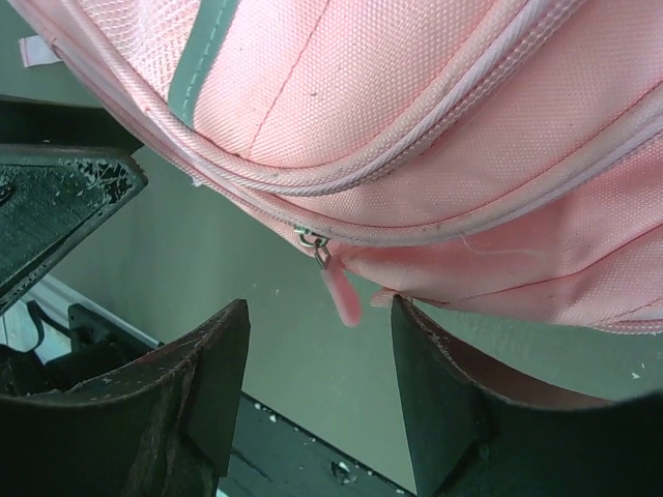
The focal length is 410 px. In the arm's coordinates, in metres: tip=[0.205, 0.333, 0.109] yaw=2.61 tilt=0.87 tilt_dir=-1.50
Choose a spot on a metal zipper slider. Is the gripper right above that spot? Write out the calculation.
Metal zipper slider: at (321, 249)
Where the gripper would land: (421, 256)
Gap right in the picture ≈ 0.002 m
Gap up in the picture ≈ 0.021 m
Picture right, in the arm's axes = (cos(yaw), sin(yaw)) = (cos(2.61), sin(2.61)) = (-0.862, 0.507)
Picture up, in the arm's axes = (-sin(yaw), cos(yaw)) = (-0.507, -0.862)
Move = gap right × picture right + gap up × picture up = 0.002 × (-0.862, 0.507) + 0.021 × (-0.507, -0.862) = (-0.012, -0.017) m
Target = tip + move = (0.205, 0.333) + (-0.012, -0.017) = (0.193, 0.316) m
Distance to move = √((-0.012)² + (-0.017)²) = 0.021 m
Lined up (within 0.02 m)? 0.021 ≥ 0.02, so no
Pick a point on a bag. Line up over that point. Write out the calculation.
Bag: at (459, 152)
Where the gripper would land: (421, 256)
Gap right in the picture ≈ 0.052 m
Gap up in the picture ≈ 0.052 m
Picture right, in the arm's axes = (cos(yaw), sin(yaw)) = (cos(2.61), sin(2.61)) = (-0.862, 0.507)
Picture up, in the arm's axes = (-sin(yaw), cos(yaw)) = (-0.507, -0.862)
Move = gap right × picture right + gap up × picture up = 0.052 × (-0.862, 0.507) + 0.052 × (-0.507, -0.862) = (-0.071, -0.018) m
Target = tip + move = (0.205, 0.333) + (-0.071, -0.018) = (0.134, 0.315) m
Distance to move = √((-0.071)² + (-0.018)²) = 0.073 m
Lined up to begin with (within 0.02 m)? 0.073 ≥ 0.02, so no
